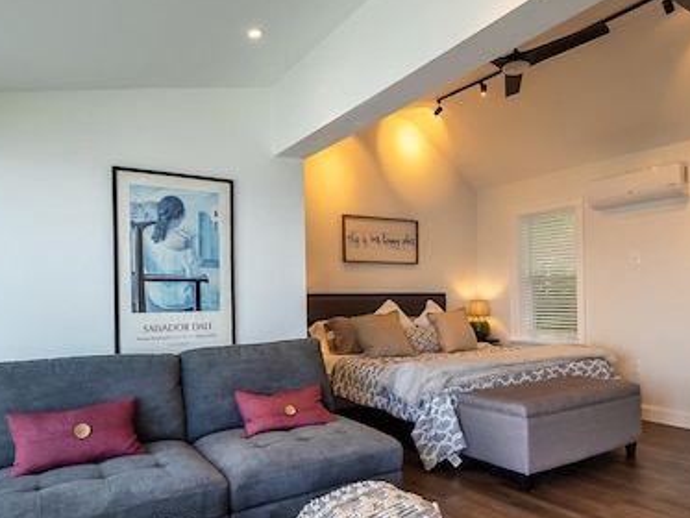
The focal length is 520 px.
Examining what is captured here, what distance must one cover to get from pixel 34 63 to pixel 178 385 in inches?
66.4

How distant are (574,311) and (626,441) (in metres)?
2.18

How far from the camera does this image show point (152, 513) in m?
1.93

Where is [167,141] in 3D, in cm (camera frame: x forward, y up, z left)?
(325, 68, 106)

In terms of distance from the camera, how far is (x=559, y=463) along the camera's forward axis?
3.25 metres

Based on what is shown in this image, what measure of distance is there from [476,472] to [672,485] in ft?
4.03

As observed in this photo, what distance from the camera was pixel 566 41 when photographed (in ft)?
11.4

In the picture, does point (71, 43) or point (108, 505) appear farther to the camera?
point (71, 43)

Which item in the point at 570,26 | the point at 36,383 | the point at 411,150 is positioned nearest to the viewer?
the point at 36,383

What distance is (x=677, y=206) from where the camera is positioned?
188 inches

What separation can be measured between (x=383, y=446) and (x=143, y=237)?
181 centimetres

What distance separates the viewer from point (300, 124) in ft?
10.7

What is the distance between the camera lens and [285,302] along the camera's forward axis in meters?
3.55

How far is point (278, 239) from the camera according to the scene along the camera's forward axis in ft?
11.7

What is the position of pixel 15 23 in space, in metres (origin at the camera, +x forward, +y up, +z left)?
(2.20, 0.90, 1.28)

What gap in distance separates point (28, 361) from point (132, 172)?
1.17m

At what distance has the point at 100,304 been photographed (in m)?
2.95

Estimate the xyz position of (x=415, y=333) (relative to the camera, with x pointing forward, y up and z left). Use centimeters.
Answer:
(511, -76, -70)

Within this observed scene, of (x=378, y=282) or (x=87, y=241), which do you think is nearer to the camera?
(x=87, y=241)

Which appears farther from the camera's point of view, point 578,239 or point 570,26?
point 578,239

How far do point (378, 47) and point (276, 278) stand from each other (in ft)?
5.20

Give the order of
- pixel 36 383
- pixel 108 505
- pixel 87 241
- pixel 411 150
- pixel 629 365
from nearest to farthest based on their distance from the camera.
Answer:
pixel 108 505 < pixel 36 383 < pixel 87 241 < pixel 629 365 < pixel 411 150

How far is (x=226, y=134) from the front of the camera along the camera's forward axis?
11.3ft
